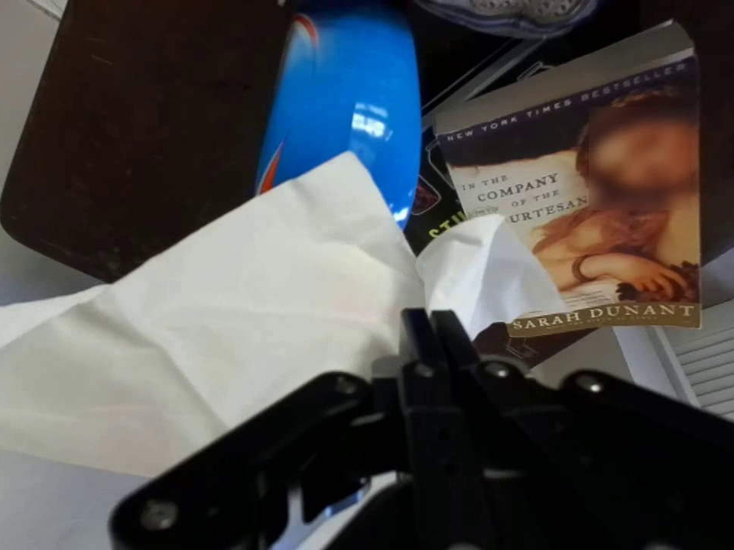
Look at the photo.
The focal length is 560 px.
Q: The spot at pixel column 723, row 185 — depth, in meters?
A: Roughly 0.416 m
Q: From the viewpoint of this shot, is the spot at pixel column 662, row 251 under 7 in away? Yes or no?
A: No
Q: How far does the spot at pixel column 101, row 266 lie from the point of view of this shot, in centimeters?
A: Roughly 47.3 cm
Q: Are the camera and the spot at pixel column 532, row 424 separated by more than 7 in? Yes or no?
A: No
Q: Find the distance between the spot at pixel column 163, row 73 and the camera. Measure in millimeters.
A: Roughly 350 mm
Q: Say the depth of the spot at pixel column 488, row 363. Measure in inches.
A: Roughly 5.2 in
